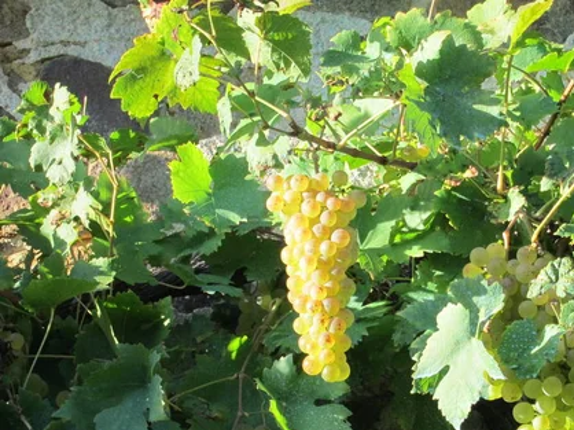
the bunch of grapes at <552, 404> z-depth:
1.36 metres.
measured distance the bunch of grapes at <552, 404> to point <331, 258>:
0.19 metres.
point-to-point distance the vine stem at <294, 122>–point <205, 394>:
0.24 metres.
